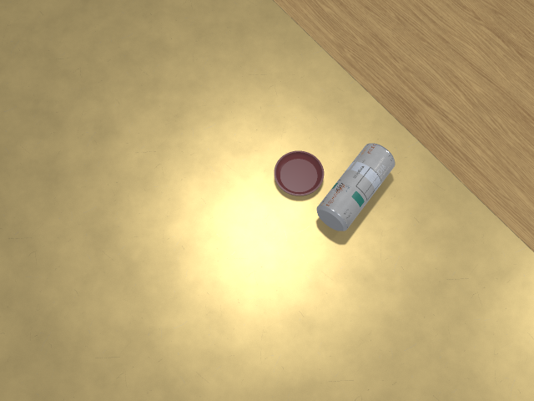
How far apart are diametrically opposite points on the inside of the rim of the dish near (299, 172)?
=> 0.07 m
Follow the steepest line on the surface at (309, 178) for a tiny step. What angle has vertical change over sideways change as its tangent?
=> 0 degrees
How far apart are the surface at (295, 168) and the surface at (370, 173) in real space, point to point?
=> 0.12 m
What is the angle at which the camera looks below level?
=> 66 degrees
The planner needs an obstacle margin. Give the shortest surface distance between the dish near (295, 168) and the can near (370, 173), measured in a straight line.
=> 0.02 m
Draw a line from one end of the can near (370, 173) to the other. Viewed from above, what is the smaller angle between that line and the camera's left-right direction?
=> 53 degrees
